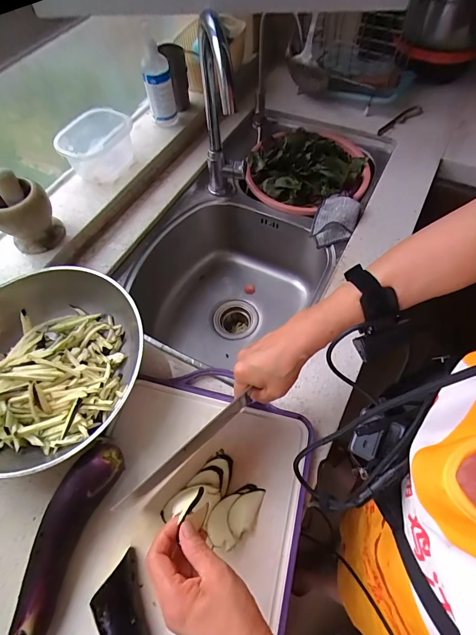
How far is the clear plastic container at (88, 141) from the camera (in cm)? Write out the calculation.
Endpoints: (53, 145), (132, 145)
Physical size: about 17.1 cm
Size in the image = 132 - 53 = 79 px
Focal length: about 340 px
Distance = focal length * physical size / size in the image = 340 * 17.1 / 79 = 73.6 cm
